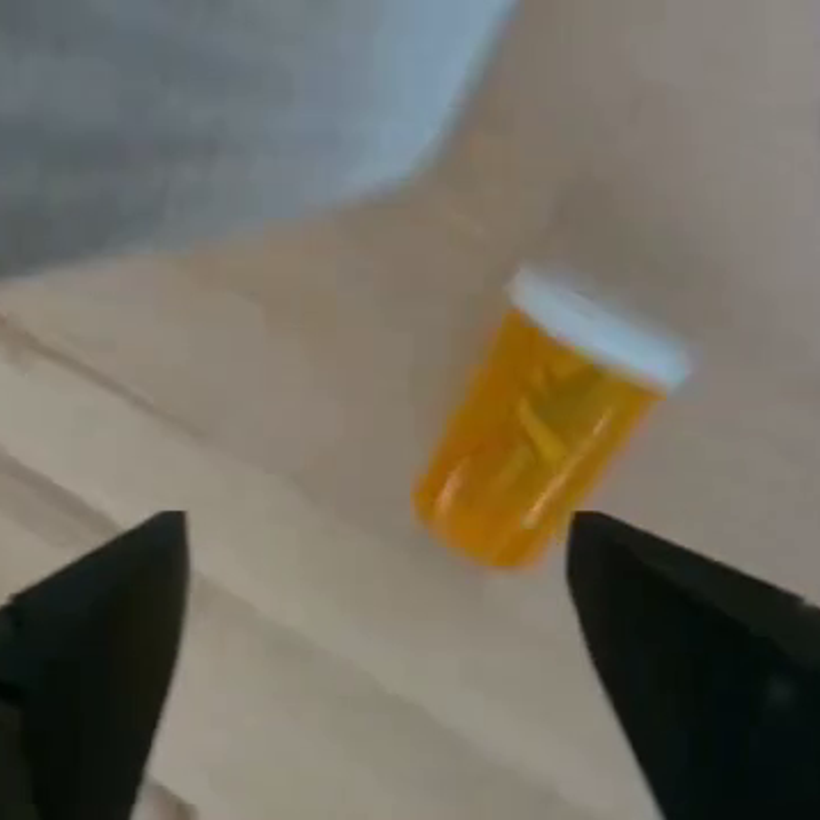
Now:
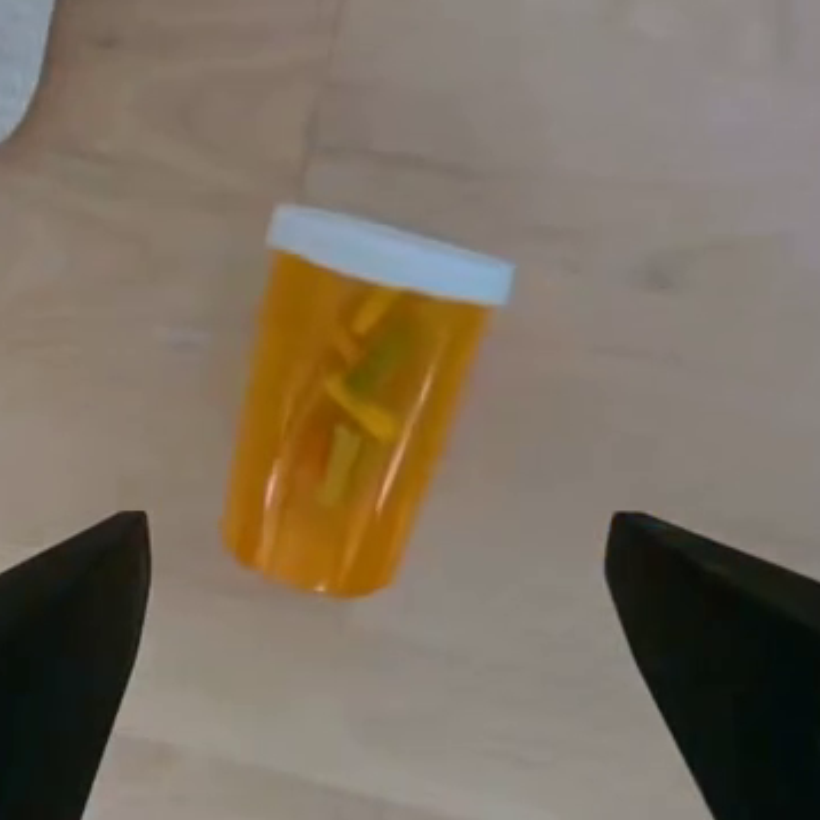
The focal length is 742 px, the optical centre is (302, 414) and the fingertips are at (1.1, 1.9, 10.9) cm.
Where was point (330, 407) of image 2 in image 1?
[516, 426]
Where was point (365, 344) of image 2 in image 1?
[555, 388]
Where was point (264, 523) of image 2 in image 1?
[442, 497]
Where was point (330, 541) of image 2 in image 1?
[489, 524]
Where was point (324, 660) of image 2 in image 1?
[459, 609]
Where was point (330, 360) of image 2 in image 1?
[529, 393]
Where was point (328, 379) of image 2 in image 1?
[523, 406]
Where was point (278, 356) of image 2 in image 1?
[495, 379]
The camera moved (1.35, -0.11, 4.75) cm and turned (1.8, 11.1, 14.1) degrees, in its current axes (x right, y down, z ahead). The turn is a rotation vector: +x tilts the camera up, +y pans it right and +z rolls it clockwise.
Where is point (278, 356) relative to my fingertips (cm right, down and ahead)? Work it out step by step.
Same point in image 1: (495, 379)
Lens distortion: small
Corrected for the turn = (495, 379) rotated by (-1.8, -11.1, -14.1) degrees = (337, 376)
Parallax in x = 337 − 278 = 59 px
Pixels from centre = 337 − 302 = 35 px
Depth = (focal length × move right − pixels from centre × move ahead) ÷ parallax = (742 × 1.35 − 35 × 4.75) ÷ 59 = (1001.7 − 166.25) ÷ 59 = 835.45 ÷ 59 = 14.2 cm
Right of the camera = (x − centre x) × depth ÷ focal length = (278 − 302) × 14.2 ÷ 742 = -0.5 cm
Down from the camera = (y − centre y) × depth ÷ focal length = (356 − 414) × 14.2 ÷ 742 = -1.1 cm
Offset = (right, down, depth) − fingertips = (-0.5, -1.1, 14.2) − (1.1, 1.9, 10.9) = (-1.6, -3.0, 3.3) cm
Between the fingers? no
